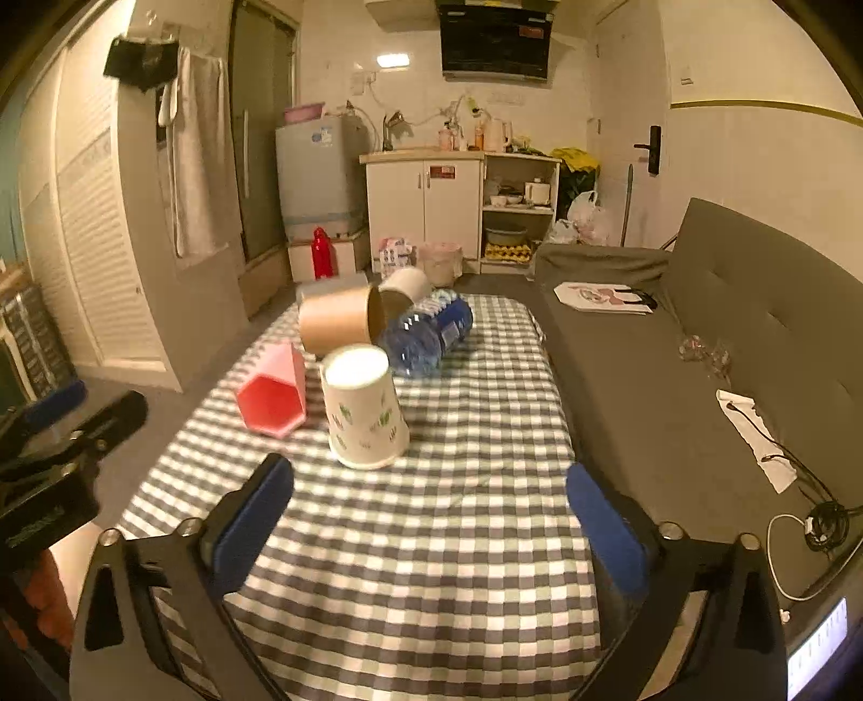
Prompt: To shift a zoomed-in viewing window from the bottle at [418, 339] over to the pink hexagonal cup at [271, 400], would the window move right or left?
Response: Left.

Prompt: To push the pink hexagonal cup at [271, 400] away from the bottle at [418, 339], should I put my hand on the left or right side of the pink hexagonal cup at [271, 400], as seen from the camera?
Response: Right.

